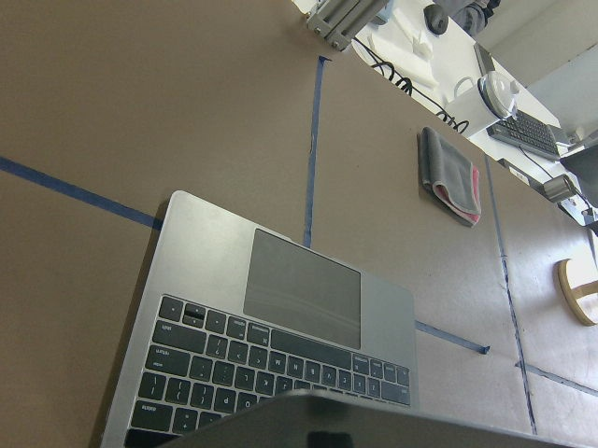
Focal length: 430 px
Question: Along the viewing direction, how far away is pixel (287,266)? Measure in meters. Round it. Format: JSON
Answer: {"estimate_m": 0.42}

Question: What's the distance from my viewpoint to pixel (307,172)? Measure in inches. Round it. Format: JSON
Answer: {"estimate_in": 20}

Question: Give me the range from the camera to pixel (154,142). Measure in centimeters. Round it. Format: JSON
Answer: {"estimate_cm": 39}

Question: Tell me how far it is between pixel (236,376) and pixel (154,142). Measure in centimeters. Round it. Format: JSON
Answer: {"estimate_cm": 21}

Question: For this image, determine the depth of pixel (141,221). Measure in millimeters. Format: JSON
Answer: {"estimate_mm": 351}

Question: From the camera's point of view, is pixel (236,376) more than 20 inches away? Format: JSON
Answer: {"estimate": false}

